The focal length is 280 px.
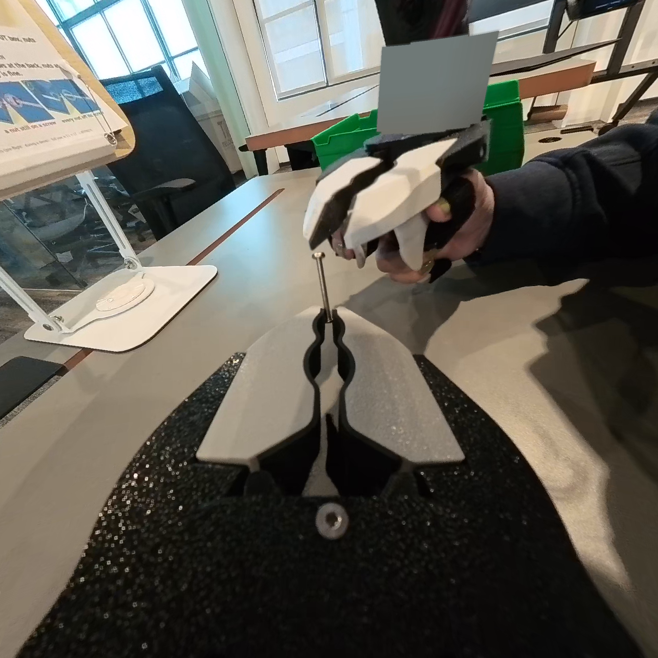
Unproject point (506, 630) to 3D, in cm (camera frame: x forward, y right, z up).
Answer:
(3.8, 2.5, -4.2)

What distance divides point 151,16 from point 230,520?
5.612 meters

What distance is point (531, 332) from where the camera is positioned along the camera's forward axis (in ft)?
0.671

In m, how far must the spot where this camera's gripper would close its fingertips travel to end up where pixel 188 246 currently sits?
0.452

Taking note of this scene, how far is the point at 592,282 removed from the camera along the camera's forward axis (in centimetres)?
22.9

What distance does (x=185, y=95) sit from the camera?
3189 millimetres

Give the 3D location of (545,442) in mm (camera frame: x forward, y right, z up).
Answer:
(150, 117, -62)

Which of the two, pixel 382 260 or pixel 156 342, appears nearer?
pixel 382 260

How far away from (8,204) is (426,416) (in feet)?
12.982

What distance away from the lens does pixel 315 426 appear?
2.85 inches

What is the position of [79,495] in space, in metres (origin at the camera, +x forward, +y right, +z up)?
(0.182, -0.164, -0.110)

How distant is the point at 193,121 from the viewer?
3.755ft

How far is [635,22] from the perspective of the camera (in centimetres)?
162.0

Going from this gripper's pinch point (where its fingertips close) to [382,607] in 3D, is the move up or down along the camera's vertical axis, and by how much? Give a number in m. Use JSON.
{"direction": "down", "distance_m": 0.050}

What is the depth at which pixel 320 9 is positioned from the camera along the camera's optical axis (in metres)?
2.982

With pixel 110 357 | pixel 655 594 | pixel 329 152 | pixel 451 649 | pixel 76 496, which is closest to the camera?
pixel 451 649

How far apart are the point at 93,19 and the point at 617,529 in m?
6.346

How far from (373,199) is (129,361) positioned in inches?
11.27

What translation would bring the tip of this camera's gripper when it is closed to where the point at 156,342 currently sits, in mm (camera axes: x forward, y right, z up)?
(149, -184, -23)

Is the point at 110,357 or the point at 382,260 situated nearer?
the point at 382,260

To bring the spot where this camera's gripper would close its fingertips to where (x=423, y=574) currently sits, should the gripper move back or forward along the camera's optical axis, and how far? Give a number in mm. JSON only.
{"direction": "back", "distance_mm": 101}

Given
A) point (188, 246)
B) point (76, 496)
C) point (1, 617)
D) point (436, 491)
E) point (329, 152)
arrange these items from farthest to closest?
point (188, 246)
point (329, 152)
point (76, 496)
point (1, 617)
point (436, 491)

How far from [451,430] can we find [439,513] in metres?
0.024

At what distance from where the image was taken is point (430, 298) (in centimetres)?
25.7

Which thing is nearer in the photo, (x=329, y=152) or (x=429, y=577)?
(x=429, y=577)

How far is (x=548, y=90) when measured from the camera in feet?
1.724

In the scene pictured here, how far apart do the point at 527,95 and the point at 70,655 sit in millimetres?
820
